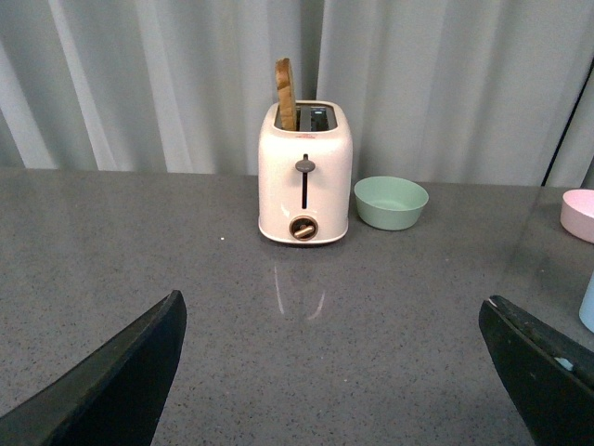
From the camera's view, does the pale green bowl near column 391, row 202 sit to the right or to the left of the pink bowl near column 578, row 200? Answer in JSON. -> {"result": "left"}
in the picture, is the brown slice down or up relative to the toaster? Answer in JSON. -> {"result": "up"}
Taking the brown slice as the fixed target, in which direction, right or left, must the pink bowl near column 578, row 200 travel within the frame? Answer in JSON. -> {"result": "left"}
From the camera's view, to reach the pink bowl near column 578, row 200, which way must the toaster travel horizontally? Answer in JSON. -> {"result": "right"}
Image-space vertical direction needed to move the brown slice onto the pale green bowl near column 391, row 202: up or down? Answer in JSON. -> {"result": "down"}
Is the 9.2 cm finger gap wide enough to fit the toaster? Answer in JSON. -> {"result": false}
